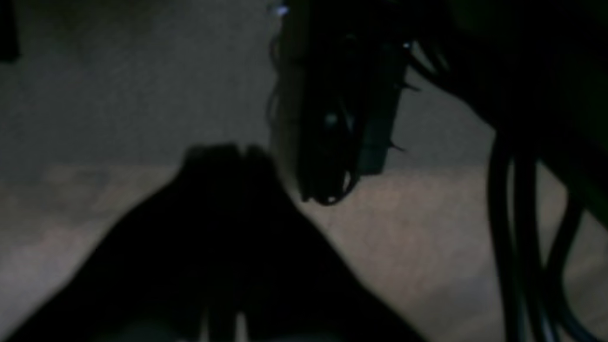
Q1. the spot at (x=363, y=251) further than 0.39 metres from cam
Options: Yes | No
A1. Yes

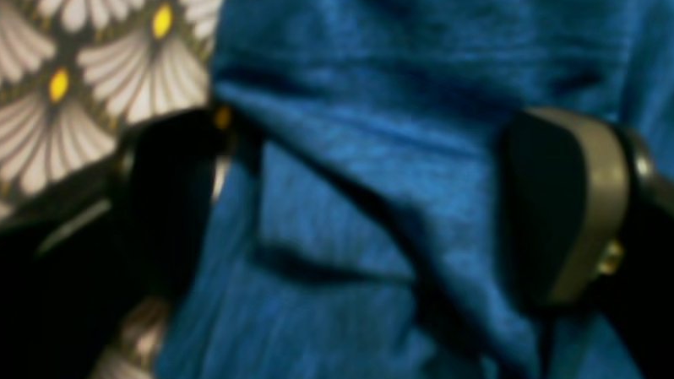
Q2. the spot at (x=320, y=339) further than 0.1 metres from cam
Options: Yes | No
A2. Yes

